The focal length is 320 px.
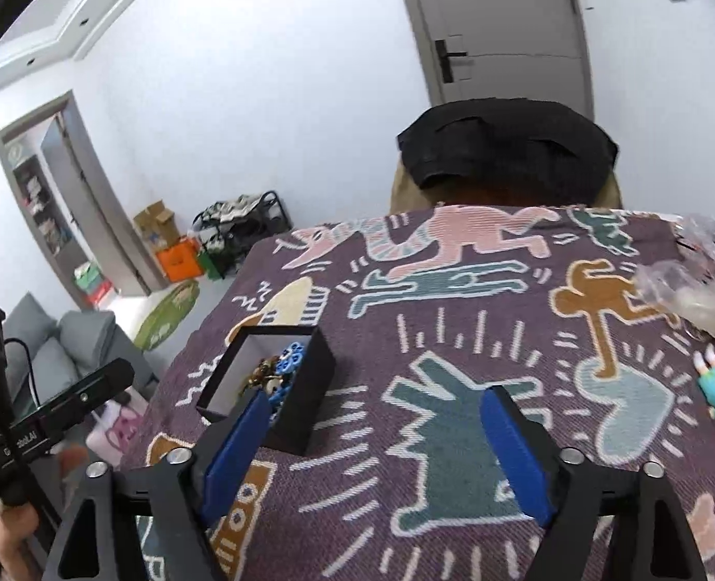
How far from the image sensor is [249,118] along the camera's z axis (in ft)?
5.371

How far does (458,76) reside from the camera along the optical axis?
1.260 metres

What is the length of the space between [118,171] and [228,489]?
2964 millimetres

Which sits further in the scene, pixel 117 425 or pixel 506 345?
pixel 117 425

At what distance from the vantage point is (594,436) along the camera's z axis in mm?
192

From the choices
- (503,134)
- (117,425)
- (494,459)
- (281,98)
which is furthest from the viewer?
(281,98)

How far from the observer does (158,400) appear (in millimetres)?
354

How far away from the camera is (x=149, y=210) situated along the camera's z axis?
7.102 ft

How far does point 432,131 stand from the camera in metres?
0.626

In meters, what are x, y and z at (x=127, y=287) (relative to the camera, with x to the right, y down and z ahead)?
(-2.306, -0.062, 2.589)

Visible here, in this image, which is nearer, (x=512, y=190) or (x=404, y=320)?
(x=404, y=320)

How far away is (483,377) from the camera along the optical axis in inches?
10.92

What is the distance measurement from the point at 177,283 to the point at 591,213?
2.858 meters

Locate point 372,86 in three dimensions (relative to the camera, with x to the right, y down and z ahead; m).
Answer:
(0.062, -1.058, 1.409)

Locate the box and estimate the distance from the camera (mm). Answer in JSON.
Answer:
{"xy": [311, 395], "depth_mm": 289}

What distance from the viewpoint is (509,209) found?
0.451 metres

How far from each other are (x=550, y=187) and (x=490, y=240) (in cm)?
23.2

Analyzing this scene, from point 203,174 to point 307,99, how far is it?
932 mm
